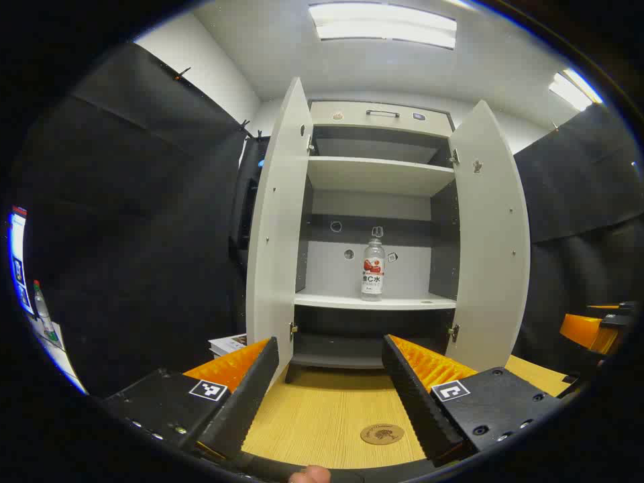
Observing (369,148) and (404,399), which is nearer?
(404,399)

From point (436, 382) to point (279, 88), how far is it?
2589 millimetres

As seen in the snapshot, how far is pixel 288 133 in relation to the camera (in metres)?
0.369

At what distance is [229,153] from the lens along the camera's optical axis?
3.385ft

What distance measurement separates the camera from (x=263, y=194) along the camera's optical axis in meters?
0.292

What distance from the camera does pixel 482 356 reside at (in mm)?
291

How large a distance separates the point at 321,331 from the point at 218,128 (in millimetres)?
1206

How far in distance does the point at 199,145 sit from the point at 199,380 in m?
1.084

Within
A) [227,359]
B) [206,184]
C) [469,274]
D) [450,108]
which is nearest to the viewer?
[227,359]

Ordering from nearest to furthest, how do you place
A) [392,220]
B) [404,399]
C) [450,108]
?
[404,399], [392,220], [450,108]

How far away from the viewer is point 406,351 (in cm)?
11.6

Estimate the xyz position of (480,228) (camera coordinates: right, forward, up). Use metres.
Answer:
(0.361, 0.393, 0.036)

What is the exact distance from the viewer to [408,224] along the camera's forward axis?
2.422 ft

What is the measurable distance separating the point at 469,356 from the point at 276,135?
0.655 metres

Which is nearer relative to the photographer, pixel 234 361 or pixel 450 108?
pixel 234 361

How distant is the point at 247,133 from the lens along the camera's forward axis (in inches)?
46.19

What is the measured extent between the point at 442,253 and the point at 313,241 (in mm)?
443

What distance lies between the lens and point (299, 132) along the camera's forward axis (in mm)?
448

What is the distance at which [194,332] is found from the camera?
2.451 feet

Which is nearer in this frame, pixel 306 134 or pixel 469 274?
pixel 469 274

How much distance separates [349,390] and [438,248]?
1.952ft

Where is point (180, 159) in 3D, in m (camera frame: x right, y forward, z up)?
(-0.613, 0.716, 0.399)

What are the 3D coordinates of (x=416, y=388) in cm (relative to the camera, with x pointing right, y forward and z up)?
(4.4, 7.2, -8.0)
